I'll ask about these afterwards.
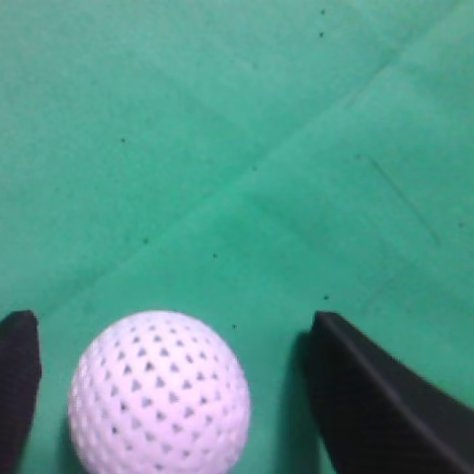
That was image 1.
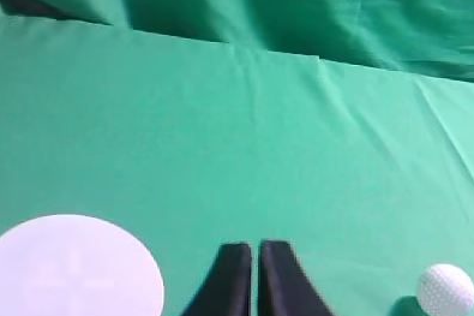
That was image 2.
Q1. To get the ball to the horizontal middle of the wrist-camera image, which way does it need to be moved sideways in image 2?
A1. left

